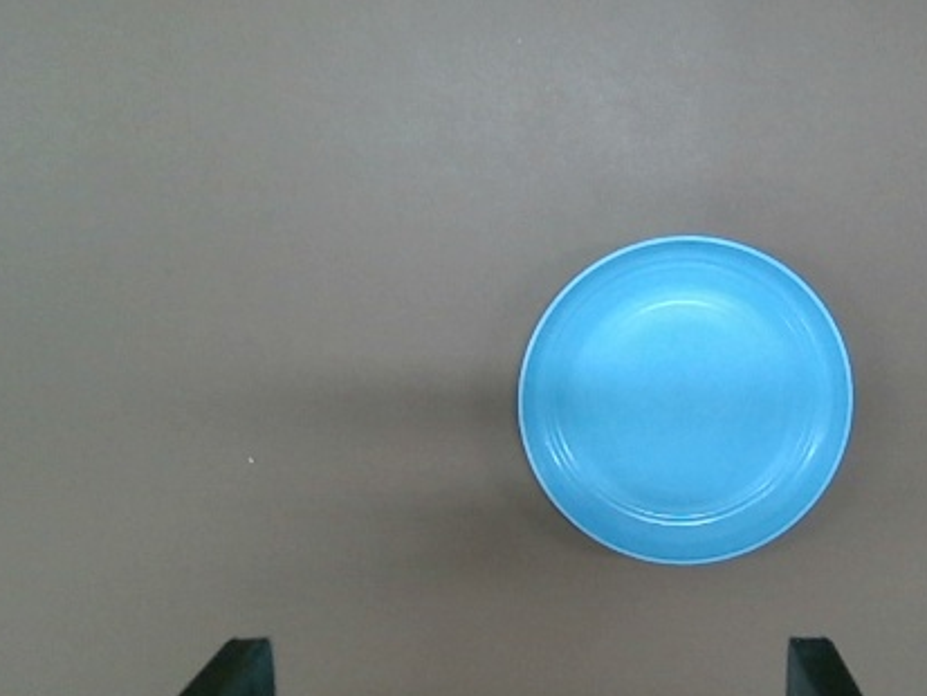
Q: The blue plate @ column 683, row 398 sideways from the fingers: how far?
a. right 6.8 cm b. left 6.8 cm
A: a
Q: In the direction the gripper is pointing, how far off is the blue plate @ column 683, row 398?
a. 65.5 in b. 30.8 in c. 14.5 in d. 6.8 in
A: c
